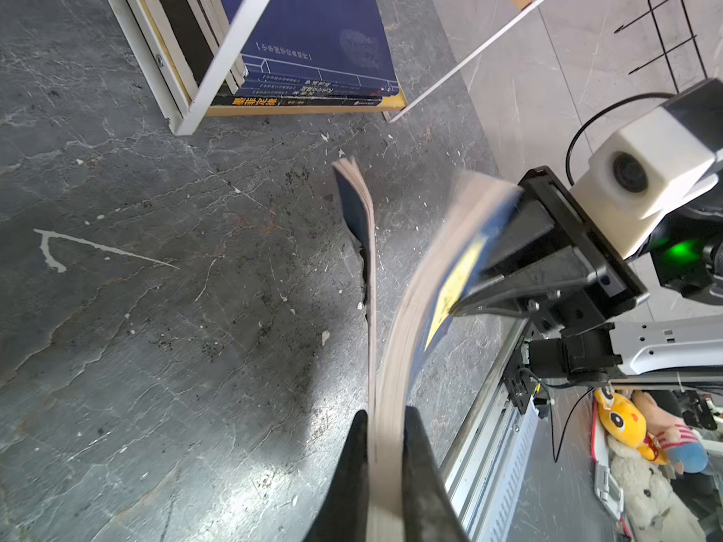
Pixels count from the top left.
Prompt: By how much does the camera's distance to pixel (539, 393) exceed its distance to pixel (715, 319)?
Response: I'd say 0.194 metres.

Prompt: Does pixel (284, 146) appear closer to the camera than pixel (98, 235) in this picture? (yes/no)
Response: no

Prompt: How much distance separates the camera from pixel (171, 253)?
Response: 0.224 metres or so.

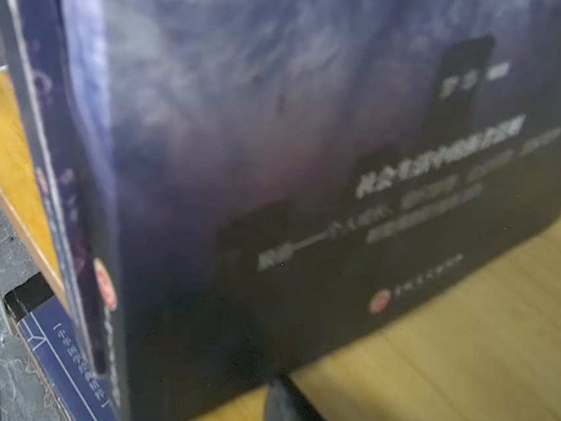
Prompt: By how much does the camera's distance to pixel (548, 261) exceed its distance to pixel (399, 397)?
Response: I'd say 0.039 metres.

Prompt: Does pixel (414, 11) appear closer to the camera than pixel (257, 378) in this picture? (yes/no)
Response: yes

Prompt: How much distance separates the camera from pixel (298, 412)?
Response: 0.088 metres or so.

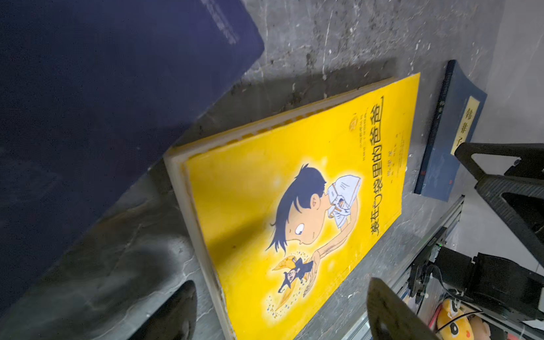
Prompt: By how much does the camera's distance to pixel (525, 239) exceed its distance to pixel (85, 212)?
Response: I'd say 0.092 metres.

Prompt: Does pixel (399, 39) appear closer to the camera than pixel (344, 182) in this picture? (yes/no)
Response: no

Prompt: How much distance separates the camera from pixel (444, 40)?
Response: 0.274 metres or so.

